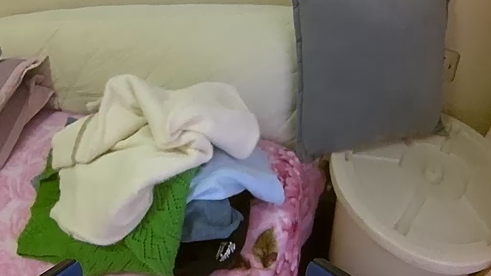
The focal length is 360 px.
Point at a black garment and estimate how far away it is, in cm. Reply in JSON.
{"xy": [216, 252], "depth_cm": 58.2}
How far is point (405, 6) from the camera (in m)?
0.574
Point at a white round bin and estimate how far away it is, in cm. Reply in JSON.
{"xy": [421, 208], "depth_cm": 62.4}
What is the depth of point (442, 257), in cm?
52.8
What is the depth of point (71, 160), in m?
0.624
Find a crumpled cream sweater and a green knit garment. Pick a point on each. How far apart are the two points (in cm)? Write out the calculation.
Crumpled cream sweater: at (144, 151), depth ≈ 55.3 cm
Green knit garment: at (108, 259), depth ≈ 60.2 cm
Offset in the image plane ≈ 19.6 cm
Depth offset = 60.2 - 55.3 = 4.9 cm
Distance = √(offset in the image plane² + depth offset²) = √(19.6² + 4.9²) = 20.2 cm
